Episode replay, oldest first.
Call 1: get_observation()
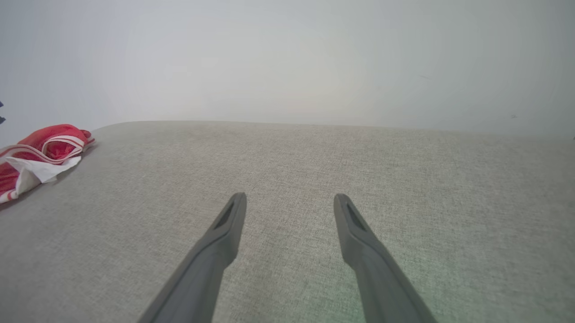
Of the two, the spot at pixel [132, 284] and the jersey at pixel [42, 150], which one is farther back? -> the jersey at pixel [42, 150]
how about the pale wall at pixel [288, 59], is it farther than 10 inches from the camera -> yes
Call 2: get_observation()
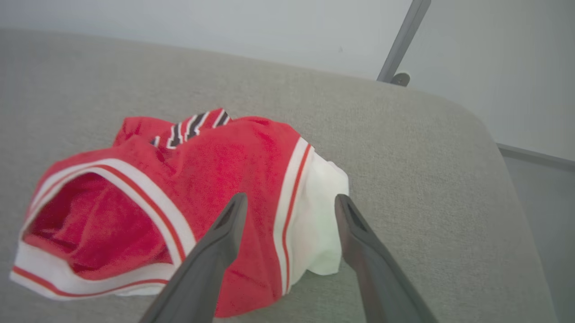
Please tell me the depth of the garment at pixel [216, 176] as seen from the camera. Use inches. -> 6.3 inches
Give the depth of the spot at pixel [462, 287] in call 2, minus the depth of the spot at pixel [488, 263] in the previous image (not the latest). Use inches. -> 2.7 inches
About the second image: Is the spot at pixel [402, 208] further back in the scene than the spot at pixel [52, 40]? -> no
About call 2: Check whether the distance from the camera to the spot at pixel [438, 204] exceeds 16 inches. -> no
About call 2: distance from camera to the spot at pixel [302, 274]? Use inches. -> 6.8 inches
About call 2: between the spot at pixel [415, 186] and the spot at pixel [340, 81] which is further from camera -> the spot at pixel [340, 81]
